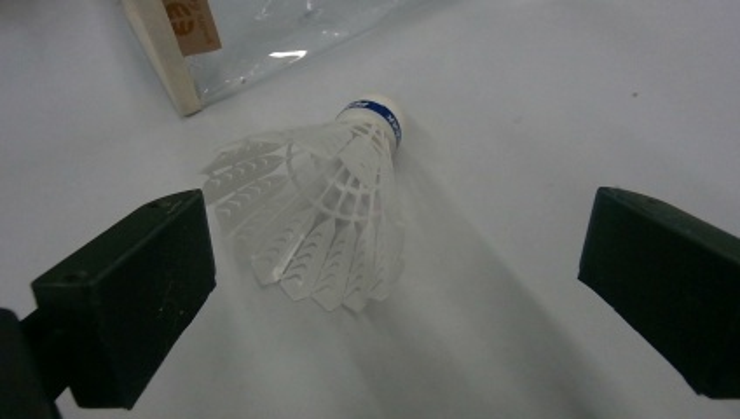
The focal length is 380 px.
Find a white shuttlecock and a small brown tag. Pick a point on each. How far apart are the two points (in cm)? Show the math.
White shuttlecock: pixel (299, 187), depth ~ 15.4 cm
Small brown tag: pixel (199, 21), depth ~ 16.2 cm
Offset in the image plane ~ 8.5 cm
Depth offset = 16.2 - 15.4 = 0.8 cm
Straight-line distance = sqrt(offset in the image plane**2 + depth offset**2) = sqrt(8.5**2 + 0.8**2) = 8.5 cm
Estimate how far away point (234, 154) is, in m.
0.168
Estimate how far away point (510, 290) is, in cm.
12.3
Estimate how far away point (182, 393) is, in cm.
11.8
